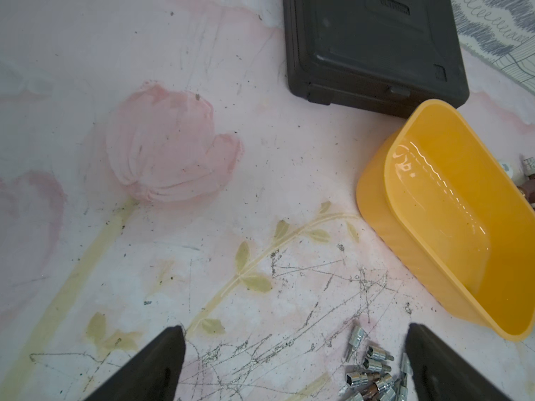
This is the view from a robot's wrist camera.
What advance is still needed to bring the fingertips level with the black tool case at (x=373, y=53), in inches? 8.7 in
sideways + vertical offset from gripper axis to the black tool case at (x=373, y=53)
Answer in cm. right by 8.1 cm and up by 10.9 cm
